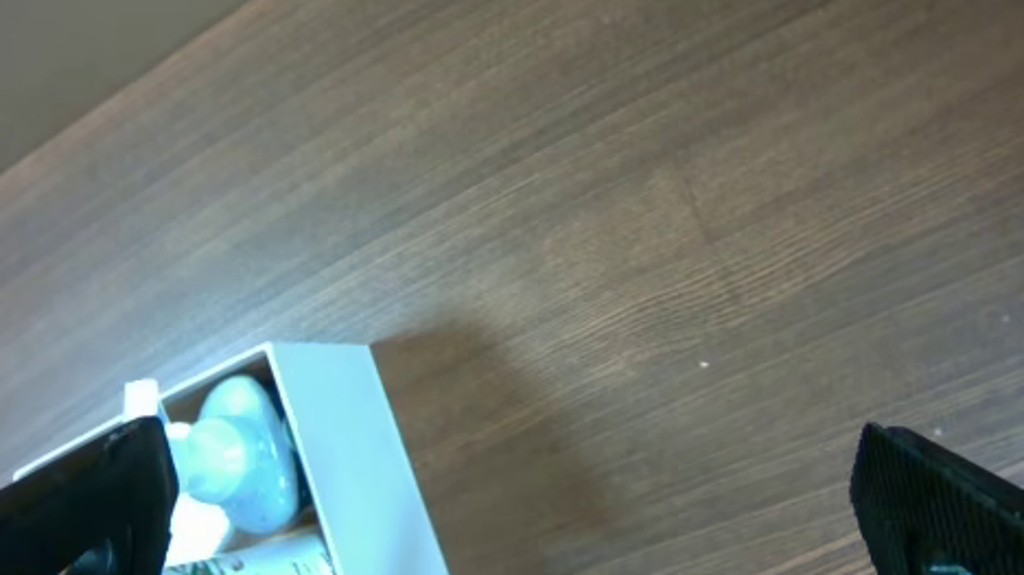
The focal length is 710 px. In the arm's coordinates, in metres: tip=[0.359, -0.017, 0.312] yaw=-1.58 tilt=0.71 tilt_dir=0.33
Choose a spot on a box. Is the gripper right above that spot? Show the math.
Box: at (322, 379)
Going straight down, the gripper lands at: (693, 386)
Offset right in the picture ≈ -0.197 m
Offset up in the picture ≈ 0.002 m
Picture right, in the arm's axes = (cos(yaw), sin(yaw)) = (cos(-1.58), sin(-1.58)) = (-0.009, -1.000)
Picture up, in the arm's axes = (-sin(yaw), cos(yaw)) = (1.000, -0.009)
Move = offset right × picture right + offset up × picture up = -0.197 × (-0.009, -1.000) + 0.002 × (1.000, -0.009) = (0.004, 0.197) m
Target = tip + move = (0.359, -0.017) + (0.004, 0.197) = (0.363, 0.180) m
Distance to move = √(0.004² + 0.197²) = 0.197 m
Lined up (within 0.02 m)? 0.197 ≥ 0.02, so no
